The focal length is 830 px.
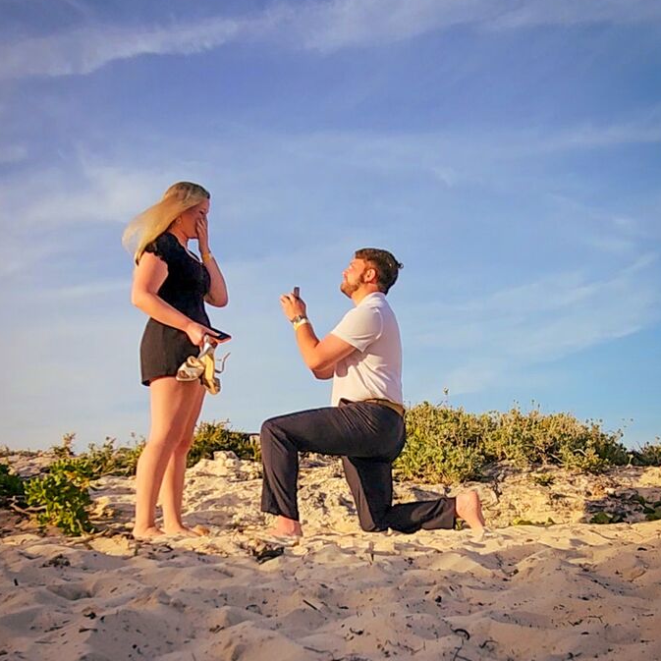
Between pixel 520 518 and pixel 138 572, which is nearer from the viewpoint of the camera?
pixel 138 572

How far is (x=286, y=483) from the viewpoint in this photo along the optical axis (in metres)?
5.47

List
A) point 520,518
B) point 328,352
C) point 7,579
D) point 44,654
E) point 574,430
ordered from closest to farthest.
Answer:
point 44,654 < point 7,579 < point 328,352 < point 520,518 < point 574,430

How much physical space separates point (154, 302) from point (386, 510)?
7.20 ft

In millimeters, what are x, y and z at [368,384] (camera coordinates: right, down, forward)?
(261, 369, 5697)

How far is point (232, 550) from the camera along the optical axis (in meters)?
4.91

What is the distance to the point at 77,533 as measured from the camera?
236 inches

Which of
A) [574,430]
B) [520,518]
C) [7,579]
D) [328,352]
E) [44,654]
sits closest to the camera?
[44,654]

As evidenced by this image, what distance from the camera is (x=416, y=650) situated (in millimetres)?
2958

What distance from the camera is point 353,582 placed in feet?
13.5

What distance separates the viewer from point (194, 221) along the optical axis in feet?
19.1

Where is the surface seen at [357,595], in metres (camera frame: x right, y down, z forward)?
(0.12, 1.23, 3.86)

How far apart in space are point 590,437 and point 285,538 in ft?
20.3

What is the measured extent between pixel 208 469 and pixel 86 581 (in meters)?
4.89

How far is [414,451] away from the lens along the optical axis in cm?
937

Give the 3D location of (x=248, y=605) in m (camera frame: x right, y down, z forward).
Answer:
(-0.37, 1.24, 3.75)

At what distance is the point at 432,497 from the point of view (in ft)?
27.6

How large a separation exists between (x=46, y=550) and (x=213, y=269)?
2228mm

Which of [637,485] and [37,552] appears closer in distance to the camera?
[37,552]

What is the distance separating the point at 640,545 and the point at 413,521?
1487mm

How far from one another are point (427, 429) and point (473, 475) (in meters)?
1.11

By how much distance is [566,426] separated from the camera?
1052 centimetres

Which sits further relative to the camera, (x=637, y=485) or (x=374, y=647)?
(x=637, y=485)
